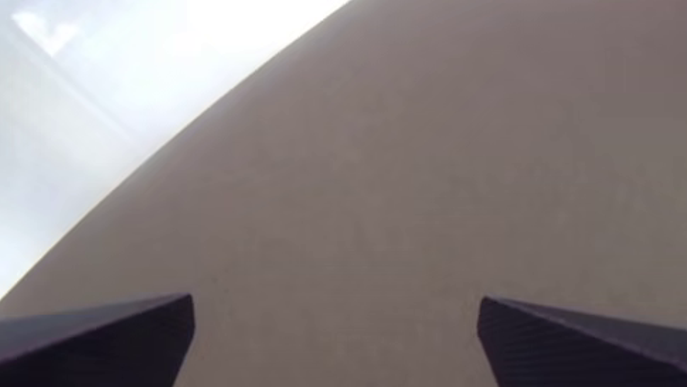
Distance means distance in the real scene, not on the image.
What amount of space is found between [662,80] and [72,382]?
1.213 ft

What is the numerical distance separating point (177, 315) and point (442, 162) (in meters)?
0.249

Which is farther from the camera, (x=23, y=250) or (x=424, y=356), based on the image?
(x=23, y=250)

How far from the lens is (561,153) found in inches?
11.65

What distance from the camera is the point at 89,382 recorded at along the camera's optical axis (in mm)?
66

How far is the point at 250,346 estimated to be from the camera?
0.309m

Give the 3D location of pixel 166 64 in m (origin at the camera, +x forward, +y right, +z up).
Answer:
(0.499, -0.194, 0.141)

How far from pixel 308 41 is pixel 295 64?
26 millimetres

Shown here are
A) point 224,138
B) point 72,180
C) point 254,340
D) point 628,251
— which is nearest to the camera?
point 628,251

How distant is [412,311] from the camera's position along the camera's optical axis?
11.24 inches

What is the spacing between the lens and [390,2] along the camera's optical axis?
0.402m

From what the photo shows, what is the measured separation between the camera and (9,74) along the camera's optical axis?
16.09 inches

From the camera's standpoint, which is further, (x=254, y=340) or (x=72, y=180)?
(x=72, y=180)

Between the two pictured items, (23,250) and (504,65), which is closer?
(504,65)

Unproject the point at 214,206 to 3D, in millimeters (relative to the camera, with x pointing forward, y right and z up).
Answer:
(368, -99, -10)

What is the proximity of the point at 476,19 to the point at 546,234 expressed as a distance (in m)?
0.186

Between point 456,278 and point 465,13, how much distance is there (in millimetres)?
217

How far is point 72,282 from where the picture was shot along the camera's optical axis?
38.7 centimetres

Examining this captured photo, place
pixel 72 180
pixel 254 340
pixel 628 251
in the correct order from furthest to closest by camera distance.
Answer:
pixel 72 180
pixel 254 340
pixel 628 251

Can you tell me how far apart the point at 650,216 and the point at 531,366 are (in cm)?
23.6

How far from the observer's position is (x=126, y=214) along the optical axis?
15.61 inches

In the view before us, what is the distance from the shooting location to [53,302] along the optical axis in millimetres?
385

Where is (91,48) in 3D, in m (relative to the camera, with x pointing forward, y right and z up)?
(0.444, -0.261, 0.149)
